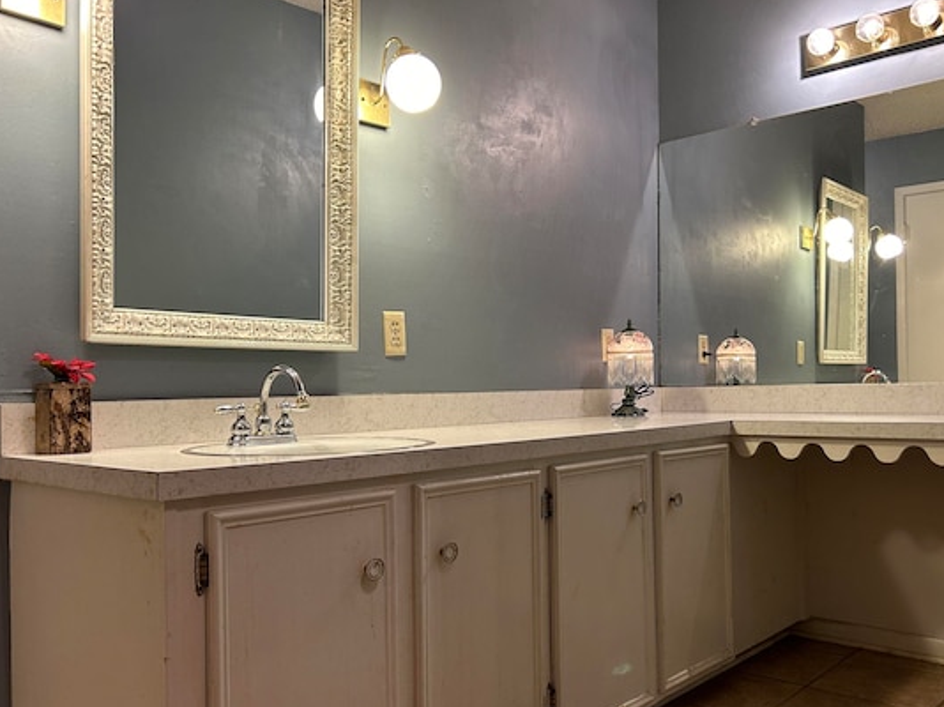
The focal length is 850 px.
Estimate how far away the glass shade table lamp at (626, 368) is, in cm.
286.1
